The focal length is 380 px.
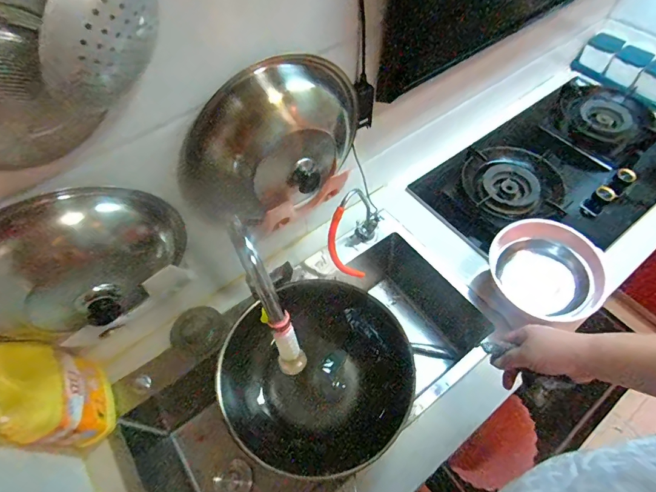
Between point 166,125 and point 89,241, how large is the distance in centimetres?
20.5

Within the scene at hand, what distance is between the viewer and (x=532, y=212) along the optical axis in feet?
2.827

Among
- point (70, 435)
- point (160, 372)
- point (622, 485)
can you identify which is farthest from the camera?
point (160, 372)

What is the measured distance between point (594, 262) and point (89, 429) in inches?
38.73

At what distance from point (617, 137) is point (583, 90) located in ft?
0.532

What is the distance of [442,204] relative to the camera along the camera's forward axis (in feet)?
3.089

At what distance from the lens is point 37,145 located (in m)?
0.426

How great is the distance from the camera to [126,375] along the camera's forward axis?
777 mm

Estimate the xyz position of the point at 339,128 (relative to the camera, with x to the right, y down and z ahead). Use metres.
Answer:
(0.022, -0.207, 0.661)

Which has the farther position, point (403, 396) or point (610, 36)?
point (610, 36)

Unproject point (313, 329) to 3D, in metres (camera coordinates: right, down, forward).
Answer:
(-0.026, 0.159, 0.716)

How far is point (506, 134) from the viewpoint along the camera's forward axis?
1025 millimetres

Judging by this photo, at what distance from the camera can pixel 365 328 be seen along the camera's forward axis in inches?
28.35

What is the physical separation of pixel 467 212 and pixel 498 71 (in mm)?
740

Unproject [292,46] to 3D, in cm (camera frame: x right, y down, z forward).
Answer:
(-5.8, -33.3, 63.0)

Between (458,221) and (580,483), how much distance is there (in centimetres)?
66.8

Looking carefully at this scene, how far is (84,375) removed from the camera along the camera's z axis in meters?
0.674

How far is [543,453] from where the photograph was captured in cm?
70.8

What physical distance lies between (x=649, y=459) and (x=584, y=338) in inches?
8.28

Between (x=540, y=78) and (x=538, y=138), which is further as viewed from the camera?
(x=540, y=78)

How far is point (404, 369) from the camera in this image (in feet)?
2.288

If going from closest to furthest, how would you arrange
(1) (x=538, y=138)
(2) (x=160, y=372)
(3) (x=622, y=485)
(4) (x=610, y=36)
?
(3) (x=622, y=485)
(2) (x=160, y=372)
(1) (x=538, y=138)
(4) (x=610, y=36)
